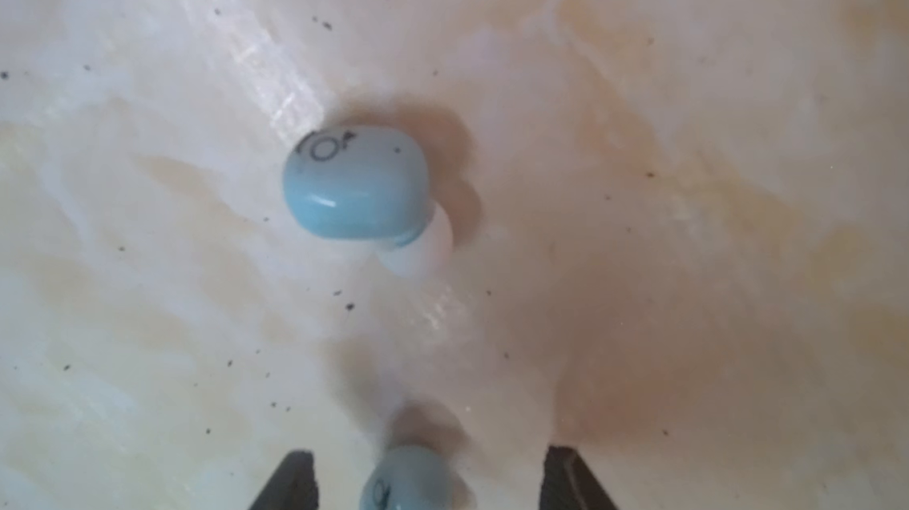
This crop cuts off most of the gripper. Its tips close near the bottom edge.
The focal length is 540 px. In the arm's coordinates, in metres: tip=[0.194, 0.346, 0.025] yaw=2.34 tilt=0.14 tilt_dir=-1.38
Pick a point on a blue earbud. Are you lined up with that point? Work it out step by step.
Blue earbud: at (403, 505)
Where the gripper would land: (435, 424)
Error right in the image ≈ -0.005 m
Error up in the image ≈ -0.008 m
Image right, in the arm's axes = (cos(yaw), sin(yaw)) = (cos(2.34), sin(2.34)) = (-0.696, 0.718)
Image up, in the arm's axes = (-sin(yaw), cos(yaw)) = (-0.718, -0.696)
Move = error right × image right + error up × image up = -0.005 × (-0.696, 0.718) + (-0.008) × (-0.718, -0.696) = (0.009, 0.002) m
New position = tip + move = (0.194, 0.346) + (0.009, 0.002) = (0.203, 0.348) m
Length of the move = √(0.009² + 0.002²) = 0.009 m
Lined up (within 0.02 m)? 0.009 < 0.02, so yes
